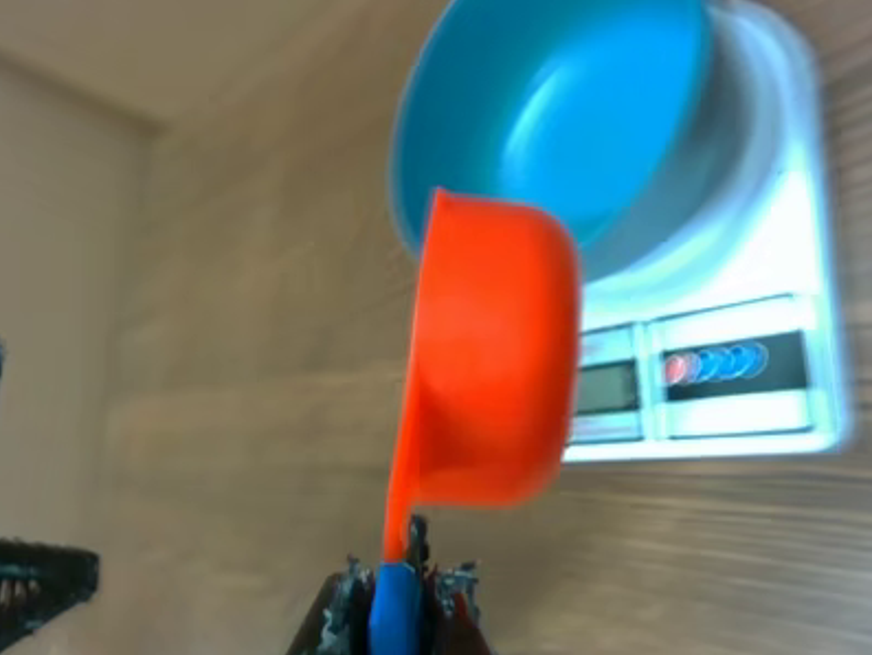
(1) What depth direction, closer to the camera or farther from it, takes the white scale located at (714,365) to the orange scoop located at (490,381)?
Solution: closer
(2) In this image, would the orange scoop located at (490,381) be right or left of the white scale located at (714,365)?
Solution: left
